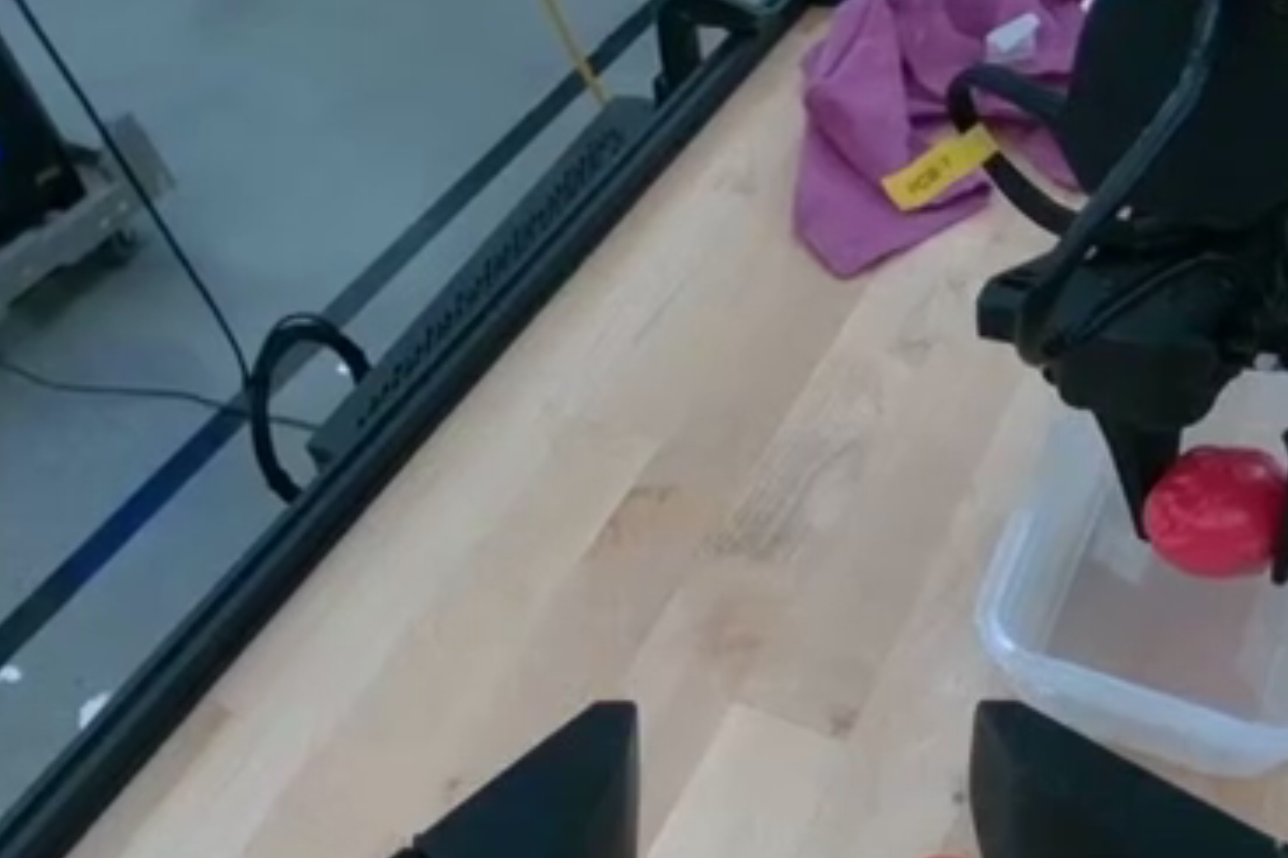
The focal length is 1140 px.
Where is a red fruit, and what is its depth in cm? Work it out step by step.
Location: (1212, 513)
Endpoints: (1209, 576), (1218, 451)
Span in pixels = √((1218 − 1209)² + (576 − 451)²) = 125 px
Actual span ≈ 4.3 cm
Distance = focal length × actual span / span in pixels = 1140 × 4.3 / 125 = 39.2 cm
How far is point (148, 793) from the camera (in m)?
0.444
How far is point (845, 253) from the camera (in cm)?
59.6
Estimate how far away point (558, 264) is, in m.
0.612
